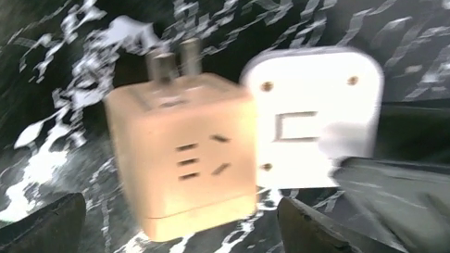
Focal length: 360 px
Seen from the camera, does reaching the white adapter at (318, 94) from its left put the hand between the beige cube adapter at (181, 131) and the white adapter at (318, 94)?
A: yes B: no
A

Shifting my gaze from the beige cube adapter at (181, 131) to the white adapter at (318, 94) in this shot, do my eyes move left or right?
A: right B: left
A

